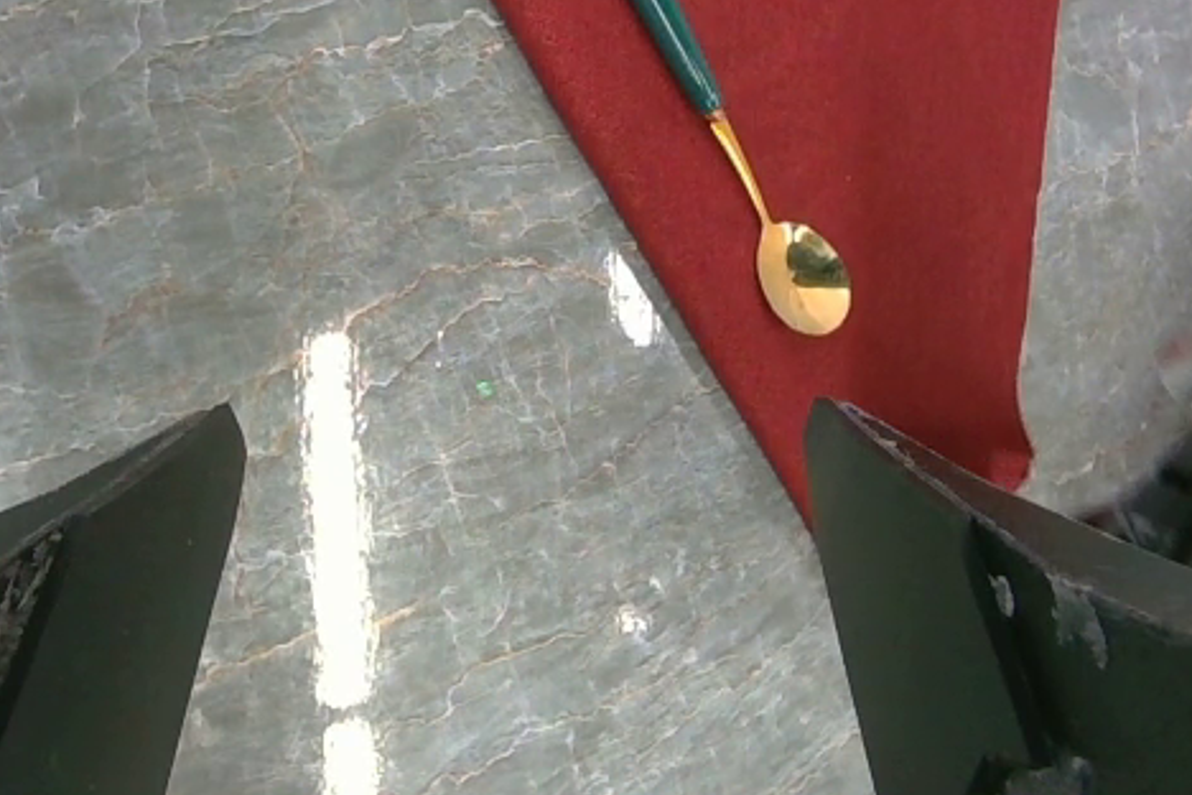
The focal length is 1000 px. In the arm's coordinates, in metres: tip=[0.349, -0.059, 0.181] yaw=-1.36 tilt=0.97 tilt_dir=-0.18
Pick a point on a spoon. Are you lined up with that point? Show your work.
Spoon: pixel (803, 273)
Going straight down, the gripper lands at: (249, 357)
Error right in the image ≈ 0.213 m
Error up in the image ≈ 0.026 m
Image right, in the arm's axes = (cos(yaw), sin(yaw)) = (cos(-1.36), sin(-1.36)) = (0.209, -0.978)
Image up, in the arm's axes = (-sin(yaw), cos(yaw)) = (0.978, 0.209)
Move = error right × image right + error up × image up = 0.213 × (0.209, -0.978) + 0.026 × (0.978, 0.209) = (0.070, -0.203) m
Target = tip + move = (0.349, -0.059) + (0.070, -0.203) = (0.419, -0.262) m
Distance to move = √(0.070² + (-0.203)²) = 0.215 m
Lined up (within 0.02 m)? 0.215 ≥ 0.02, so no
